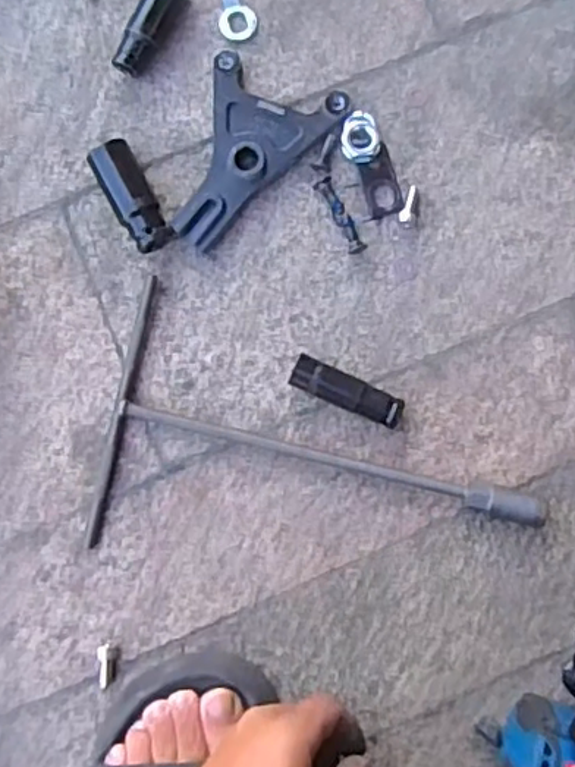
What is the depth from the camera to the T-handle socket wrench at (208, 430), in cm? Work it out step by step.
Opposite edges: (84, 536), (546, 515)
True size across the line of sight ≈ 30.0 cm
Size in pixels = √((546 − 84)² + (536 − 515)²) = 462 px
Focal length ≈ 830 px
Depth = focal length × true size ÷ size in pixels = 830 × 30.0 ÷ 462 = 53.9 cm
